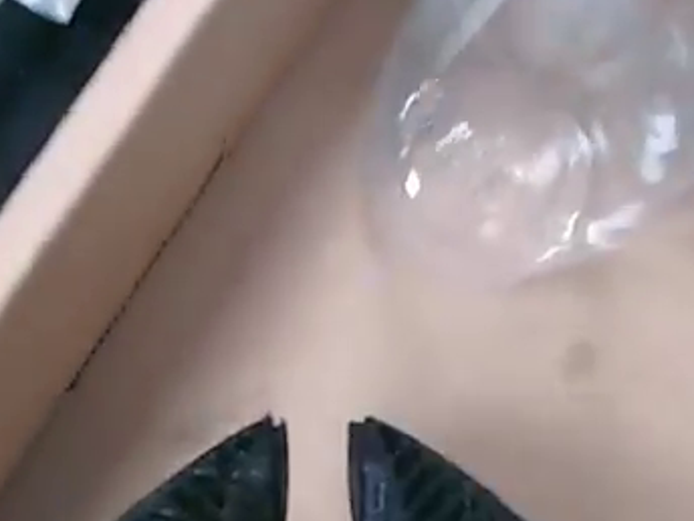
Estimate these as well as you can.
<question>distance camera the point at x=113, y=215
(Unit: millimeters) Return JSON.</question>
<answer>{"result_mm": 118}</answer>
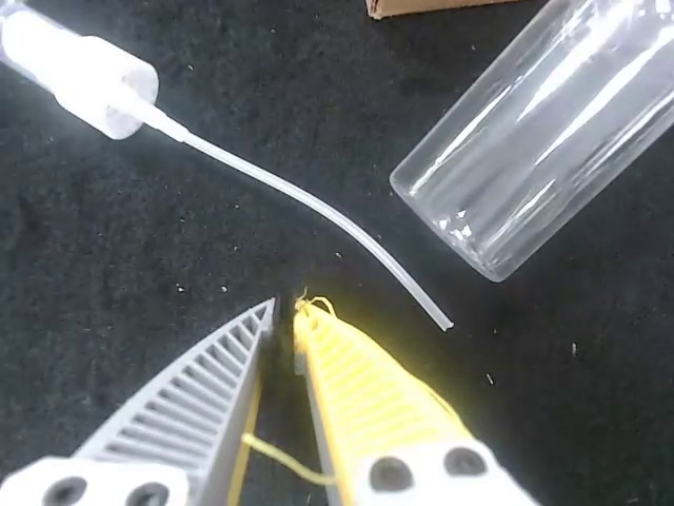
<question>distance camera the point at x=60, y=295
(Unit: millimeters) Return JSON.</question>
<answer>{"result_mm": 154}</answer>
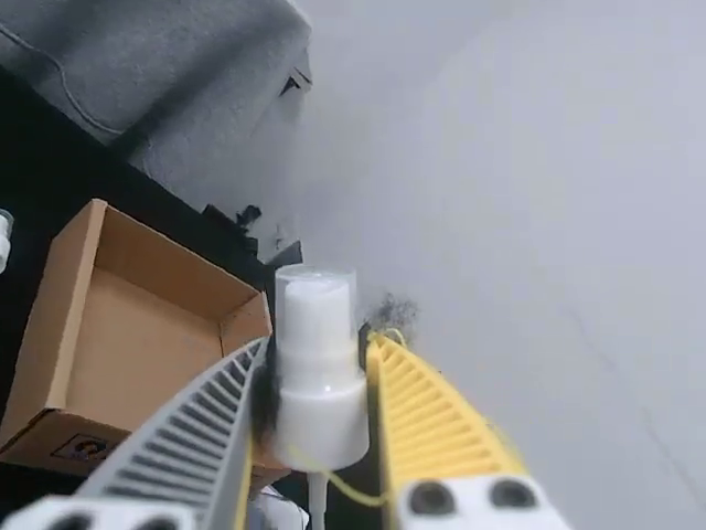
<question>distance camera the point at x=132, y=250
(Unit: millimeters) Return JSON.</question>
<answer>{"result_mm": 368}</answer>
